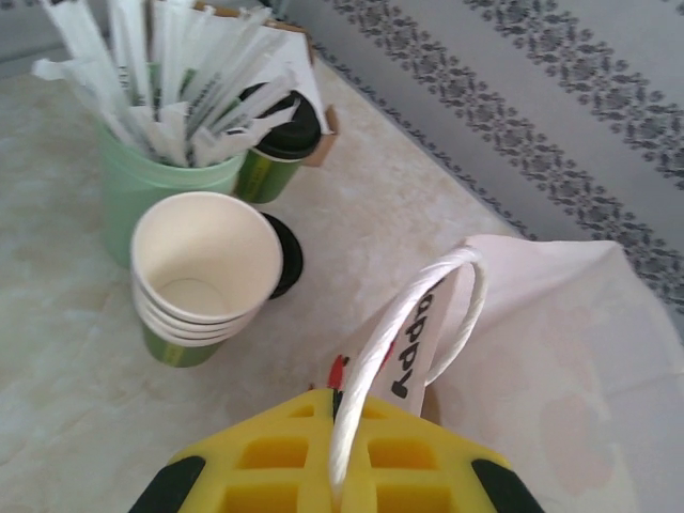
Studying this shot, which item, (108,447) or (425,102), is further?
(425,102)

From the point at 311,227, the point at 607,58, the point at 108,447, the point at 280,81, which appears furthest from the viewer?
the point at 607,58

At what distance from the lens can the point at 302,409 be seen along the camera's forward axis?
8.2 cm

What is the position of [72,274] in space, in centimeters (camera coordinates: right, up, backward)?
(-22.9, -1.2, -36.4)

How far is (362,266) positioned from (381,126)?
0.269 metres

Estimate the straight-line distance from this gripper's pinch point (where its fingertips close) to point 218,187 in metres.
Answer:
0.247

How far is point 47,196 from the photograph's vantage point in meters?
0.388

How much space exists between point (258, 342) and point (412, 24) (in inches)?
21.51

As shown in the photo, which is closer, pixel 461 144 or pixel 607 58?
pixel 607 58

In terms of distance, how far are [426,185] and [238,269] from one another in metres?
0.400

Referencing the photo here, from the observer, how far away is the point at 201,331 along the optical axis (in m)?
0.257

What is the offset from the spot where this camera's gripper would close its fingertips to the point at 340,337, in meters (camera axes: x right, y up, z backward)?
(0.005, -0.047, -0.349)

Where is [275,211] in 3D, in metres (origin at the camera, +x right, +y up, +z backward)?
(-0.069, 0.057, -0.489)

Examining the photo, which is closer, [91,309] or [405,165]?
[91,309]

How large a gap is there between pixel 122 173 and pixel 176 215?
0.174 feet

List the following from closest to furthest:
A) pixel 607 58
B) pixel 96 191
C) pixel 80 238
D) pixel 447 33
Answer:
pixel 80 238 → pixel 96 191 → pixel 607 58 → pixel 447 33

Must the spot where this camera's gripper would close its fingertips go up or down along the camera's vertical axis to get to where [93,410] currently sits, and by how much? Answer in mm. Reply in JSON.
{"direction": "down", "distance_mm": 82}

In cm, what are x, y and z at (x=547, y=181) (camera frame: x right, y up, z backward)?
(34.1, 12.6, -66.9)

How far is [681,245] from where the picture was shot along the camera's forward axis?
61.3 centimetres

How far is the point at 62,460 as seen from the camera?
0.983 ft

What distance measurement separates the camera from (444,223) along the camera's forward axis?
0.602 metres

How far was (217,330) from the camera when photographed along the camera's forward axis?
261 mm

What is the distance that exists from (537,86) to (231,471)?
68.2cm

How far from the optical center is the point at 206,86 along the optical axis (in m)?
0.320

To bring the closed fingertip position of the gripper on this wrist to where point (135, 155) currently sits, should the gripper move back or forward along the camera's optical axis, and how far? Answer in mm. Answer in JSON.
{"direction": "forward", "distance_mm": 172}

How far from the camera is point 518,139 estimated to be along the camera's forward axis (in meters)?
0.659

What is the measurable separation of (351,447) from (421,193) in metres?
0.576
